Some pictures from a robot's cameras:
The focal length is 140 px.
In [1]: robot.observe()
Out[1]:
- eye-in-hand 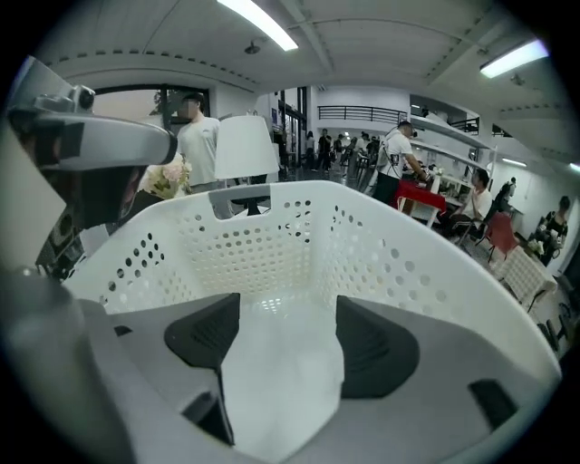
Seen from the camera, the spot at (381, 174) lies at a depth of 1480 millimeters.
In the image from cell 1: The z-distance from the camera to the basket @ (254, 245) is 201 millimeters.
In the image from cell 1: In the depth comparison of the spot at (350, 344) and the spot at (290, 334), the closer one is the spot at (350, 344).
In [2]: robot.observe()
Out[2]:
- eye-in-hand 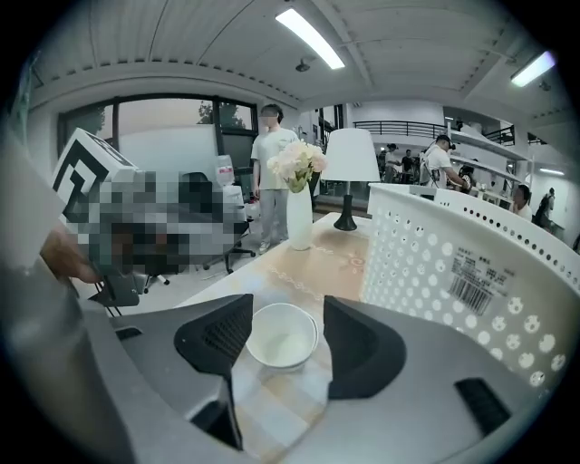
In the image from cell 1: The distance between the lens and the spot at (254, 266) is 219 millimeters.
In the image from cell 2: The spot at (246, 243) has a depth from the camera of 2087 millimeters.
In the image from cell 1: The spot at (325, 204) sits 187 millimeters from the camera.
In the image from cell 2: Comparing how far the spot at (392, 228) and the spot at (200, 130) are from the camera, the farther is the spot at (200, 130).
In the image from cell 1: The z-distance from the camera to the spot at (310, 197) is 187 millimeters.
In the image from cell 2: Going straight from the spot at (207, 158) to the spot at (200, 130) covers 515 millimeters.
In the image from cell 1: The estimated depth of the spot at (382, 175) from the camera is 1468 millimeters.
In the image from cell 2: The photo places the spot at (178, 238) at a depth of 97 millimeters.
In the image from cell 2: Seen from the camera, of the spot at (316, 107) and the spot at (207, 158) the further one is the spot at (316, 107).
